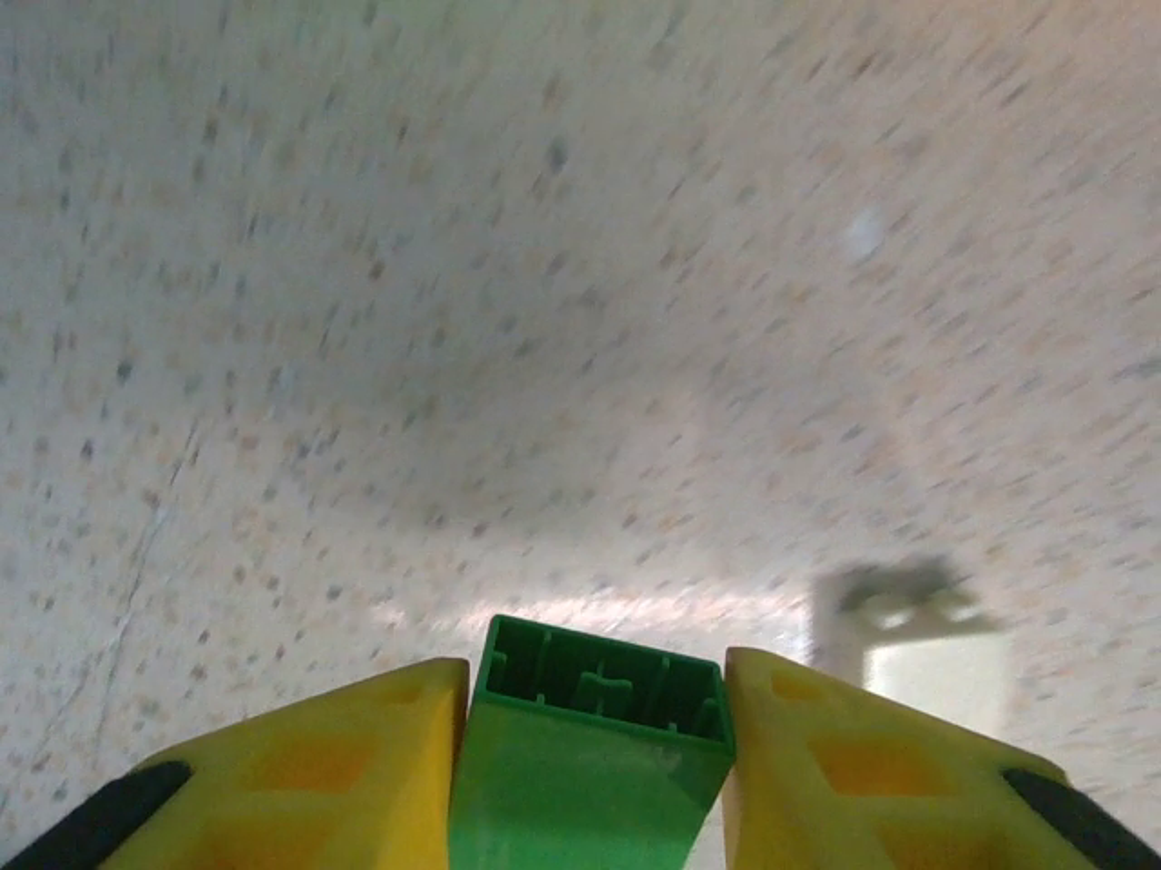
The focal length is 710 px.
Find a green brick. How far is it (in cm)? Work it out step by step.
Pixel: (581, 769)
Endpoints: (465, 739), (717, 794)
Span in pixels = √((717 − 465)² + (794 − 739)²) = 258 px
True span ≈ 3.0 cm
Distance = focal length × true span ÷ span in pixels = 710 × 3.0 ÷ 258 = 8.3 cm
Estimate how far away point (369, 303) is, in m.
0.139
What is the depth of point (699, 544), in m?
0.156
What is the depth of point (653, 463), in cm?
15.1
